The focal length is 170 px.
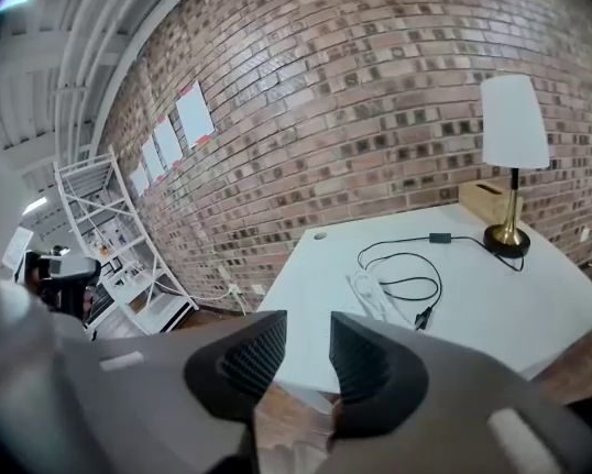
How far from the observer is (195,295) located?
163.8 centimetres

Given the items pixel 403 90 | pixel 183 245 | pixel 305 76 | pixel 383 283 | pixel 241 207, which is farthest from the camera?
pixel 183 245

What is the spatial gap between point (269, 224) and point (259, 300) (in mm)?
678

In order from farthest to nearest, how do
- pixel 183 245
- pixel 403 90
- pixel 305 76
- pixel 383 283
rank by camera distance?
1. pixel 183 245
2. pixel 305 76
3. pixel 403 90
4. pixel 383 283

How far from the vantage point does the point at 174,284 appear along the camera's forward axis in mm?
1650

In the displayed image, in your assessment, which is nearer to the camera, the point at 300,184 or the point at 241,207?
the point at 300,184

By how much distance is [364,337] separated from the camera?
72mm

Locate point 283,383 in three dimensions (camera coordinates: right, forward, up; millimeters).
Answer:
(-26, 230, -247)

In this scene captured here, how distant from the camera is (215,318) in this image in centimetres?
155.2

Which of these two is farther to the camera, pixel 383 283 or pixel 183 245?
pixel 183 245

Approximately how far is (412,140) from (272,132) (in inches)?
21.13

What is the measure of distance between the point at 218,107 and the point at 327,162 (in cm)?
57.7

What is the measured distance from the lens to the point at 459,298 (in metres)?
0.216

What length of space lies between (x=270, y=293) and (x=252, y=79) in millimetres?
808

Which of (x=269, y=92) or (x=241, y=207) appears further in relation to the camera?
(x=241, y=207)

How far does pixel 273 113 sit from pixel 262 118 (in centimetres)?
5.2

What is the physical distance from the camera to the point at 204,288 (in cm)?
146.4

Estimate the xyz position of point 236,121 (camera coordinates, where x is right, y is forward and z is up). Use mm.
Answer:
(-274, 626, 507)

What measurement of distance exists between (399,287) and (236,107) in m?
0.880

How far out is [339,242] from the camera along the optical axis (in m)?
0.562

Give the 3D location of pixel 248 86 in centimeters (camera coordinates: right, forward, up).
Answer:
(-21.2, 53.2, 62.1)

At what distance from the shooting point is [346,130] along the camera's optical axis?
0.515m

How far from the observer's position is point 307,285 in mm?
430
